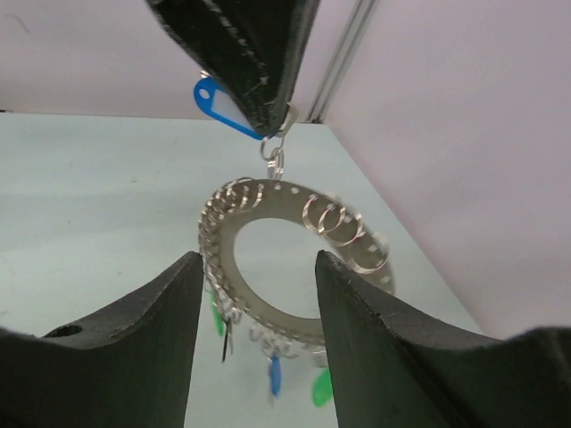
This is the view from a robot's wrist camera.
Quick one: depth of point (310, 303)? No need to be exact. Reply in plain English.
Approximately 533 mm.
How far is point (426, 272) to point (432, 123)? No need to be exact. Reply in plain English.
That's roughly 256 mm.
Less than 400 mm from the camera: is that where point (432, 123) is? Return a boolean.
false
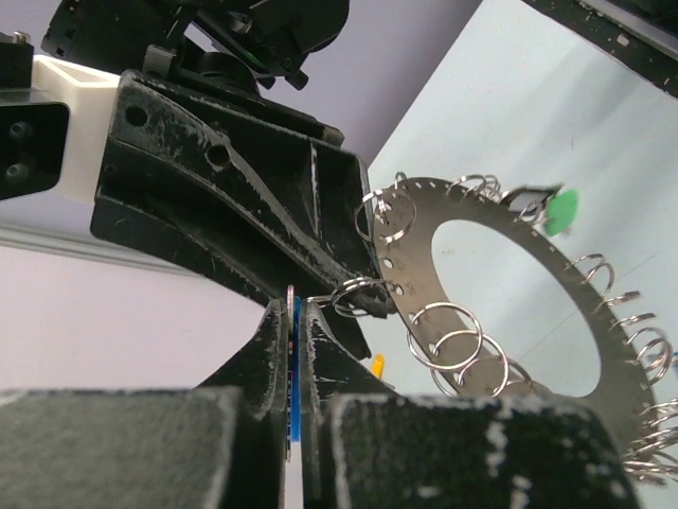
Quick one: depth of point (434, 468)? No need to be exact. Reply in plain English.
Approximately 32 mm.
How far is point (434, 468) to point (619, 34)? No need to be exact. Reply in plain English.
That's roughly 596 mm.
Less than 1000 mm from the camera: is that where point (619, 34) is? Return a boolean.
true
